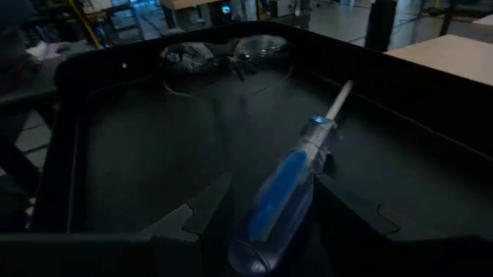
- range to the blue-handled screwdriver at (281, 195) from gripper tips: 0.8cm
